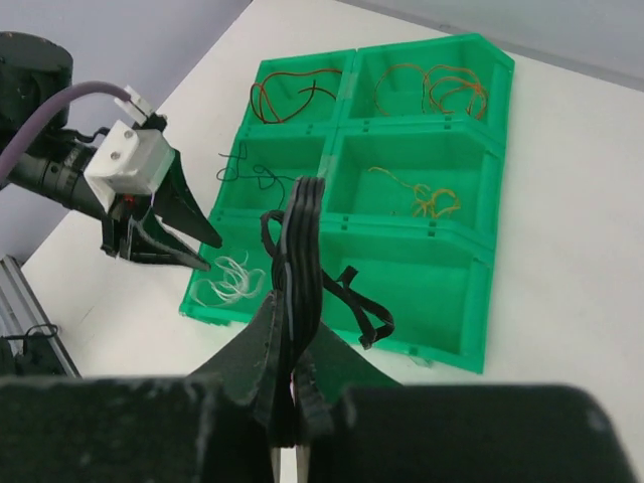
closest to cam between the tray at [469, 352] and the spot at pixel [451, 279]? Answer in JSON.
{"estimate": "tray at [469, 352]"}
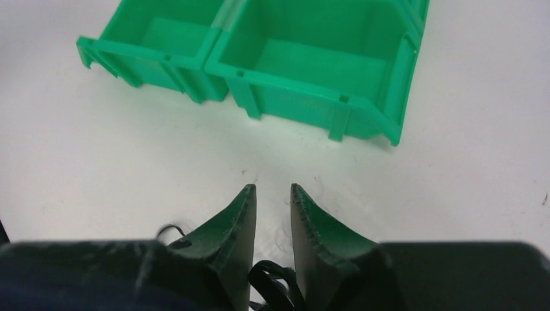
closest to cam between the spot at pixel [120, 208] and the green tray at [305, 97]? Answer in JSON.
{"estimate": "green tray at [305, 97]"}
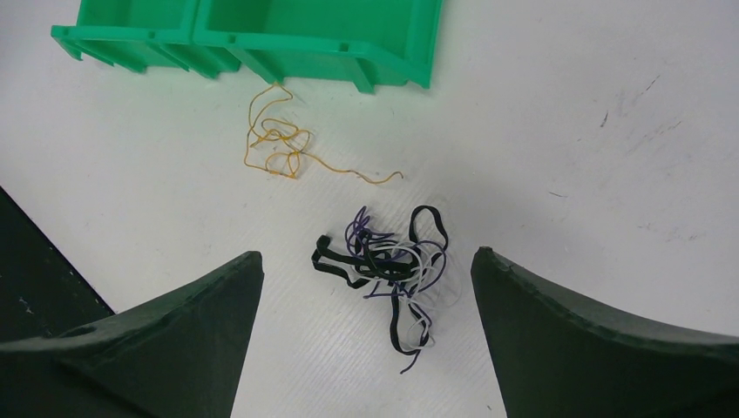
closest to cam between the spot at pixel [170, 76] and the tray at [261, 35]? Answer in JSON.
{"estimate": "tray at [261, 35]"}
